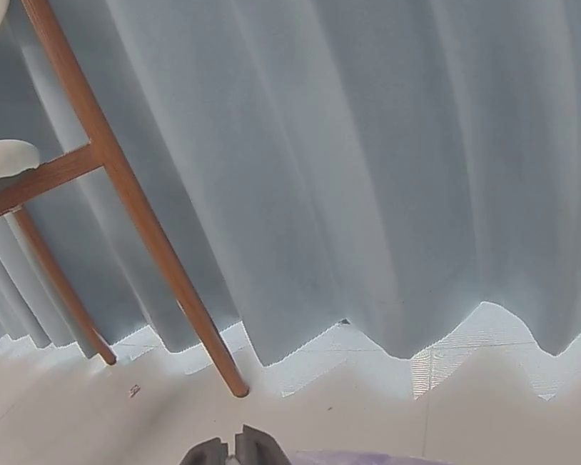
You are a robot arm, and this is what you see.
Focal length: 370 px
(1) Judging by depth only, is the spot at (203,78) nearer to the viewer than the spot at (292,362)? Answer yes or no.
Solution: Yes
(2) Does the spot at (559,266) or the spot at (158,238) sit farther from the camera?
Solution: The spot at (158,238) is further away.
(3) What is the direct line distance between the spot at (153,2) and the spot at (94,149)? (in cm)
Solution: Somewhere around 17.1cm.
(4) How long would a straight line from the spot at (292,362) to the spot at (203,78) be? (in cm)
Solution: The distance is about 39.8cm.
